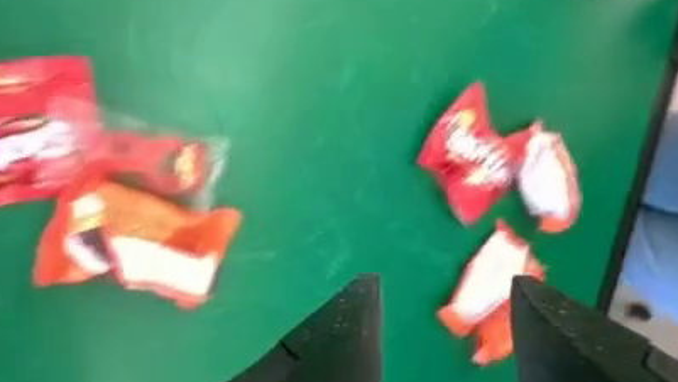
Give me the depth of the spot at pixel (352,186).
317 millimeters
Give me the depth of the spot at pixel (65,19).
251 millimeters
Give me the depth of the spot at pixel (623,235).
423 millimeters
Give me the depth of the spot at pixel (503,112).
357 millimeters
